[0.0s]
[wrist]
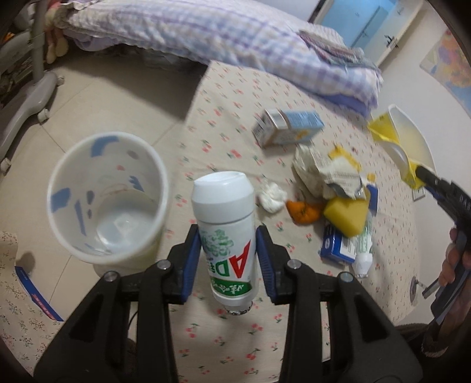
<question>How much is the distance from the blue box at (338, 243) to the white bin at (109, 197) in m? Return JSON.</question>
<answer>{"answer_m": 0.440}</answer>
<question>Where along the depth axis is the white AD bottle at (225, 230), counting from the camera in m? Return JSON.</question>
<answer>{"answer_m": 0.093}</answer>
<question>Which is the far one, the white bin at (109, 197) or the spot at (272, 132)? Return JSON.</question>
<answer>{"answer": "white bin at (109, 197)"}</answer>
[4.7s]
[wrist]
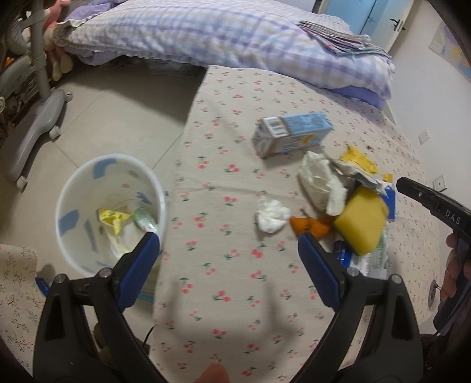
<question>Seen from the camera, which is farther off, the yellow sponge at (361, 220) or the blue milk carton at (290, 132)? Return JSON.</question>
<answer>{"answer": "blue milk carton"}</answer>
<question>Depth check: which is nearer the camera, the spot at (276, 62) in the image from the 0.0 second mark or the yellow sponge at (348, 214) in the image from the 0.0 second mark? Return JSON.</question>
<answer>{"answer": "yellow sponge at (348, 214) in the image from the 0.0 second mark"}</answer>
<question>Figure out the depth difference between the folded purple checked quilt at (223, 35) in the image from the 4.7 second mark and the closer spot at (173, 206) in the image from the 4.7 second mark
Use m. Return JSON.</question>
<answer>{"answer_m": 0.157}</answer>
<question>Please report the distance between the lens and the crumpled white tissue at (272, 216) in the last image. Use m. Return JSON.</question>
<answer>{"answer_m": 0.193}</answer>
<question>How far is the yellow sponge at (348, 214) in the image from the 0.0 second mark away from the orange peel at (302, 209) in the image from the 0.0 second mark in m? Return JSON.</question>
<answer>{"answer_m": 0.061}</answer>
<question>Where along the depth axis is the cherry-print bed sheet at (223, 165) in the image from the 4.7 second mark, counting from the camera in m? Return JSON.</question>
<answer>{"answer_m": 0.238}</answer>
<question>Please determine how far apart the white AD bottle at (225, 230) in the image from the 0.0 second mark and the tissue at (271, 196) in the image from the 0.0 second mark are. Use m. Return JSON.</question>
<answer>{"answer_m": 0.135}</answer>
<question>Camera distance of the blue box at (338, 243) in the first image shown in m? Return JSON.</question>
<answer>{"answer_m": 0.202}</answer>
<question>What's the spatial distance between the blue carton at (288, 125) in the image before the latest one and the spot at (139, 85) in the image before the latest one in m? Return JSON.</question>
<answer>{"answer_m": 0.777}</answer>
